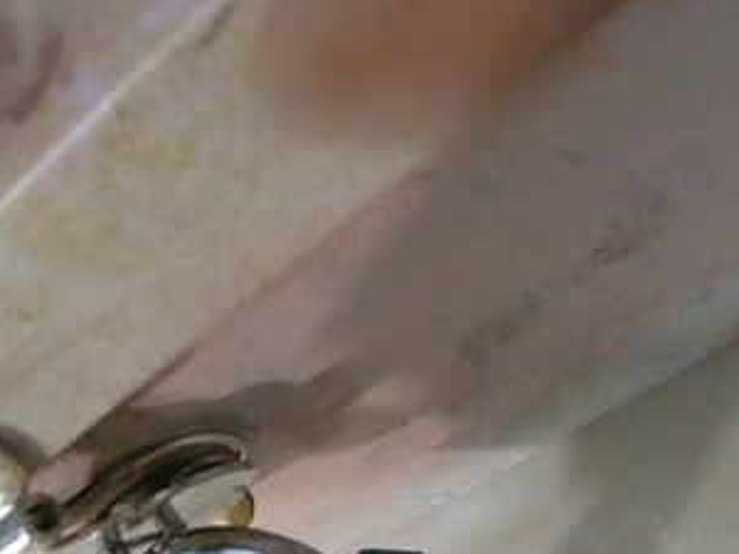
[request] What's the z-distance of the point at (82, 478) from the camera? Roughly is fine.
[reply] 7 cm
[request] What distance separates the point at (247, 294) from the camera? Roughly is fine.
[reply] 5 cm
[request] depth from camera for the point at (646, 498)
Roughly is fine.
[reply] 11 cm
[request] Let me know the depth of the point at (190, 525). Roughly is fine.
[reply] 7 cm
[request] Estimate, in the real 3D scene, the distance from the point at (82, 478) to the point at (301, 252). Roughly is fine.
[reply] 3 cm
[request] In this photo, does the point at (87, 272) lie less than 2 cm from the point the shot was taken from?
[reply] No
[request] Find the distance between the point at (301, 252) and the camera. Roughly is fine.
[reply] 5 cm
